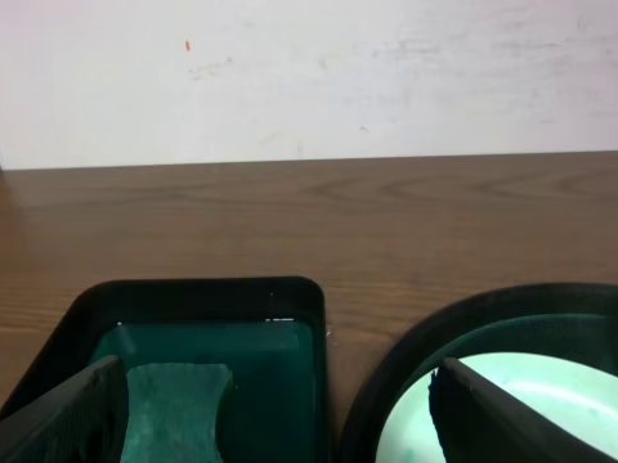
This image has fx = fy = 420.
Along the viewing direction, how far away is the surface at <304, 234> in cm? Answer in JSON. -> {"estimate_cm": 44.6}
how far away is the surface at <135, 172> from the camera in this shot
Use cm. Answer in JSON. -> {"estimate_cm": 61.0}
Could you estimate how far the surface at <144, 70> is from the camera in cm? Answer in JSON. -> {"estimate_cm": 55.0}
In this photo, does the surface at <608, 84> lie less than 100 cm from the point the shot was taken from? Answer in JSON. -> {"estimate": true}
Relative to the camera, is the surface at <529, 245> farther off than the surface at <238, 135>? Answer in JSON. -> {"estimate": false}
